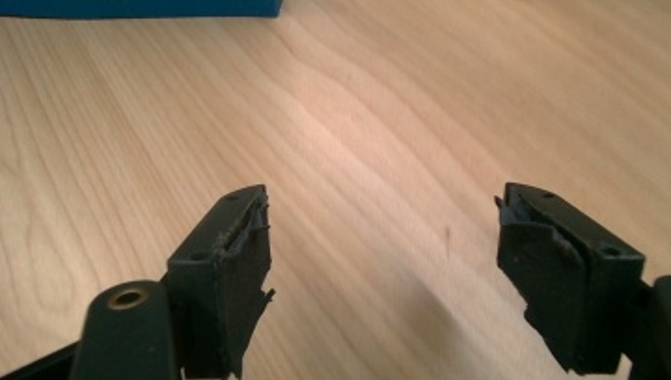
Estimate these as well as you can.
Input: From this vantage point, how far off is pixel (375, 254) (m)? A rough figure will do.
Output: 0.15 meters
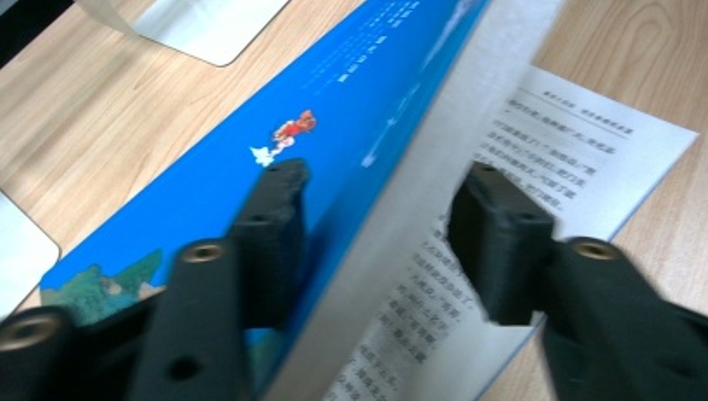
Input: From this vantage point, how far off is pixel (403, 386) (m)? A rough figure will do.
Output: 0.14 meters
